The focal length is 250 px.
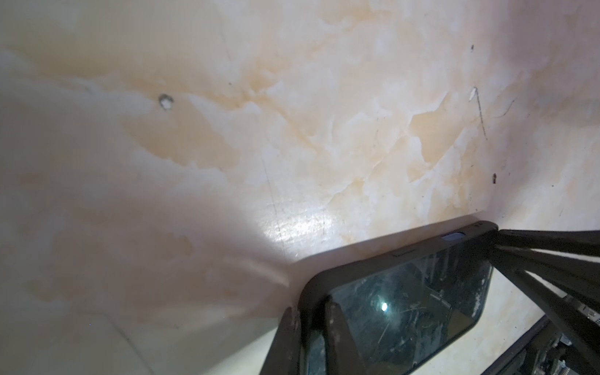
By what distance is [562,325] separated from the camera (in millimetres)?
129

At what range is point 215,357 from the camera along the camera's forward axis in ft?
0.300

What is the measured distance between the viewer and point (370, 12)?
8.7cm

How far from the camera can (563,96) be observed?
0.178 metres

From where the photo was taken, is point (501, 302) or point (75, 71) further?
point (501, 302)

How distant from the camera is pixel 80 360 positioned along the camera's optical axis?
0.072 m

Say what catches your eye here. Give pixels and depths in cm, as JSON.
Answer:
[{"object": "phone case", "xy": [365, 269], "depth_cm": 10.6}]

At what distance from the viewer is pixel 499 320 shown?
0.219 meters

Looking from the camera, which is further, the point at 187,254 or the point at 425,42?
the point at 425,42

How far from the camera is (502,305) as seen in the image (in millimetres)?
215

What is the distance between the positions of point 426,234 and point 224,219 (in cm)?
11.0

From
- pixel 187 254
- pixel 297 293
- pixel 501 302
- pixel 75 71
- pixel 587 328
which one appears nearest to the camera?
pixel 75 71

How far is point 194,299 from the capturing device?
83 mm

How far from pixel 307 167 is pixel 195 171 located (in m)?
0.038

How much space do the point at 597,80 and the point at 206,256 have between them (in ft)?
1.105

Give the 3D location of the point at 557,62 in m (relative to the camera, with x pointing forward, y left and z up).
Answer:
(0.162, -0.182, 0.082)

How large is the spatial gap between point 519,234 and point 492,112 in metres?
0.073

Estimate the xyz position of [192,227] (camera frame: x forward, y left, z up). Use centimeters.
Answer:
(7.7, 3.3, -1.1)
